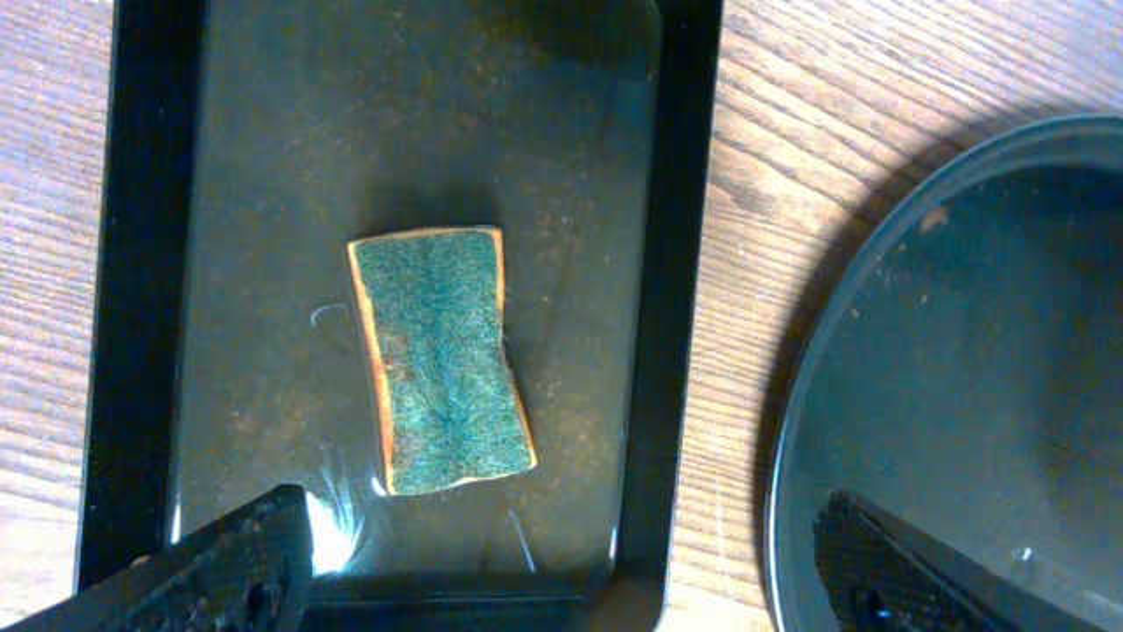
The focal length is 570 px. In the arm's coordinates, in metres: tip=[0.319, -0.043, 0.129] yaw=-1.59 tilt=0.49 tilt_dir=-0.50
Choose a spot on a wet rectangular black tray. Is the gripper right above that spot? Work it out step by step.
Wet rectangular black tray: pixel (158, 51)
Going straight down, the gripper lands at: (488, 405)
Offset right in the picture ≈ -0.106 m
Offset up in the picture ≈ 0.117 m
Picture right, in the arm's axes = (cos(yaw), sin(yaw)) = (cos(-1.59), sin(-1.59)) = (-0.019, -1.000)
Picture up, in the arm's axes = (-sin(yaw), cos(yaw)) = (1.000, -0.019)
Move = offset right × picture right + offset up × picture up = -0.106 × (-0.019, -1.000) + 0.117 × (1.000, -0.019) = (0.119, 0.104) m
Target = tip + move = (0.319, -0.043) + (0.119, 0.104) = (0.438, 0.061) m
Distance to move = √(0.119² + 0.104²) = 0.158 m
Lined up (within 0.02 m)? 0.158 ≥ 0.02, so no
